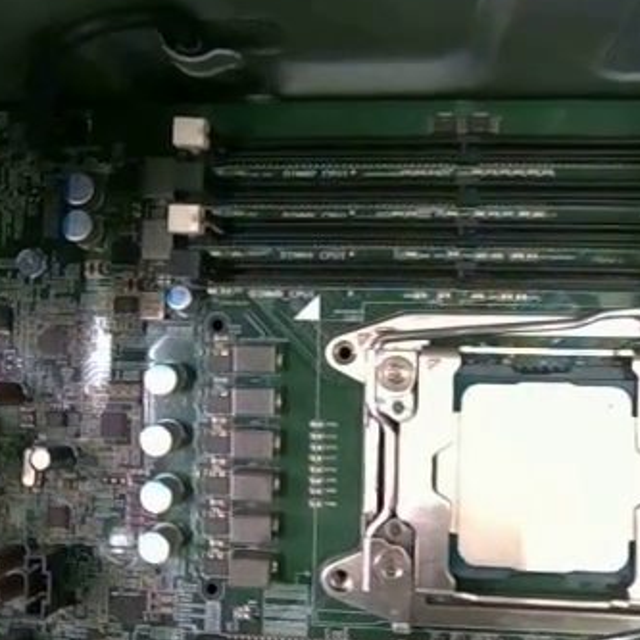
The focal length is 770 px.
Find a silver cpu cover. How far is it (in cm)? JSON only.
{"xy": [510, 464], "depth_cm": 17.7}
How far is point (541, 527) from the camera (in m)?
0.175
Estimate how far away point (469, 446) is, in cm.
17.8
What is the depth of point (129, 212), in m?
0.195
